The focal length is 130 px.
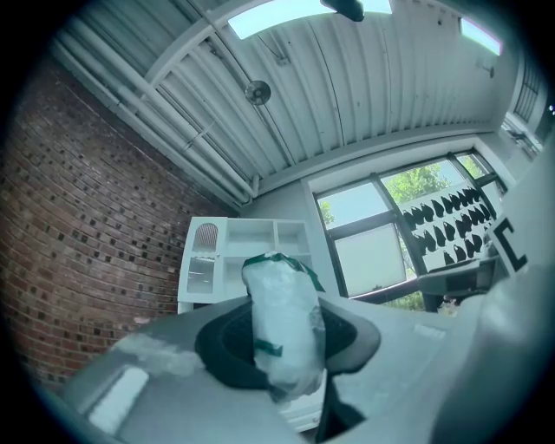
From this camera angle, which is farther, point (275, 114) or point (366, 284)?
point (366, 284)

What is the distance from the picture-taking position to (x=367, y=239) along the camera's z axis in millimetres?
1449

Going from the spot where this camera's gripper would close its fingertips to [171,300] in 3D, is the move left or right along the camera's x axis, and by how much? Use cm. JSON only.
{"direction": "left", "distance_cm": 86.6}

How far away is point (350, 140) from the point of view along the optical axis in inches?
57.68

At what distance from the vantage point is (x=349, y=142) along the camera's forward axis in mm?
1484

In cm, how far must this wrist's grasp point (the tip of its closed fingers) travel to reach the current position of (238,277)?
107.4

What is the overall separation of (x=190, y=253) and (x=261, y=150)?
143.7cm

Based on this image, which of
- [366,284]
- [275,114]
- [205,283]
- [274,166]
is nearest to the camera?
[205,283]

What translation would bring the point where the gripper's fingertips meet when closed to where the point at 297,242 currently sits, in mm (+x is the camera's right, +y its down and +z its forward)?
(168, 138, 1221)

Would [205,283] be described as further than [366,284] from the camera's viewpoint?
No

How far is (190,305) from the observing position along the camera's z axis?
0.789 m

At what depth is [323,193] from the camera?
1858mm

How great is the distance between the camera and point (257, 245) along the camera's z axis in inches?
48.45

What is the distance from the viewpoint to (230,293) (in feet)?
3.156

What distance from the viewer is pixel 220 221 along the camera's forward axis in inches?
39.38

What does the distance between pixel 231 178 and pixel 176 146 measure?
0.675 metres

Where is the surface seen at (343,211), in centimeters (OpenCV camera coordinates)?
(86.9, -17.3, 167.5)

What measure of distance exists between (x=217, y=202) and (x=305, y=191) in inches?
46.13

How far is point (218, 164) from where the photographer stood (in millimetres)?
1207

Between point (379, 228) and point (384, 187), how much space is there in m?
0.541

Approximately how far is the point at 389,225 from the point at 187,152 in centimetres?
239.6

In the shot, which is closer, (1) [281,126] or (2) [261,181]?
(1) [281,126]

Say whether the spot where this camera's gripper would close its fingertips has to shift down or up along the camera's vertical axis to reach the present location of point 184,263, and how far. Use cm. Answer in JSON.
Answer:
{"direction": "down", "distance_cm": 22.2}

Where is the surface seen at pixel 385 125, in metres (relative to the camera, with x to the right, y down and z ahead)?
(1.393, -1.305, 1.200)

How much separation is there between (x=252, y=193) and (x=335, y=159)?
1.153m

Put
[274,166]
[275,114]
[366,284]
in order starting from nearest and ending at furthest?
1. [275,114]
2. [366,284]
3. [274,166]

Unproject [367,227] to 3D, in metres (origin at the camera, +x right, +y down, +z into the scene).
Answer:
(1.023, 0.044, 1.372)
